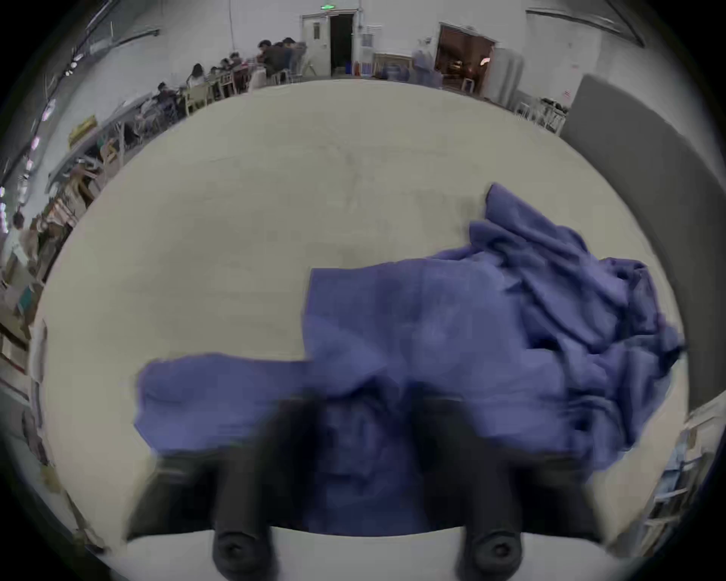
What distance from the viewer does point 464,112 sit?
33.5 cm

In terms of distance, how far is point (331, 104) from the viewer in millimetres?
317
